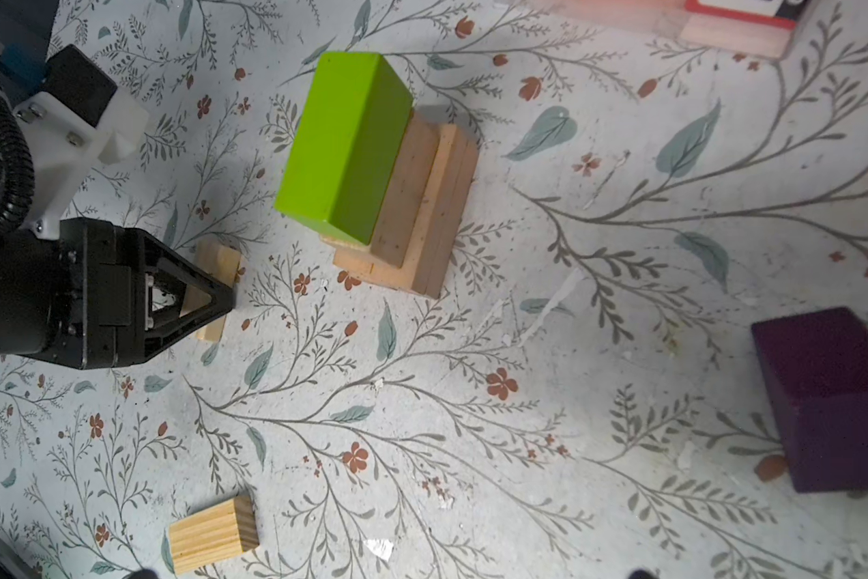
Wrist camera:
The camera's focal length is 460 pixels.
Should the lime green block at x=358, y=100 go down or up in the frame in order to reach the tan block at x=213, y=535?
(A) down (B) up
A
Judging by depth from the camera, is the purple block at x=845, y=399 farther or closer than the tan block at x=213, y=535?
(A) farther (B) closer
B
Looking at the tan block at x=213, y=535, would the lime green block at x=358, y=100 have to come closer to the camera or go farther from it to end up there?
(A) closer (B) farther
B
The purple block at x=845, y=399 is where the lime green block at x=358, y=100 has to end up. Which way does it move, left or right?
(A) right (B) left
A
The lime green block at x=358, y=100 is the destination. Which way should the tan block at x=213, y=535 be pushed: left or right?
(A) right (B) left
A
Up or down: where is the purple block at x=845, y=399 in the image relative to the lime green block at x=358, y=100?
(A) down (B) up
A
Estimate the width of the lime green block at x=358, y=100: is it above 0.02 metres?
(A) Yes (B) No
A
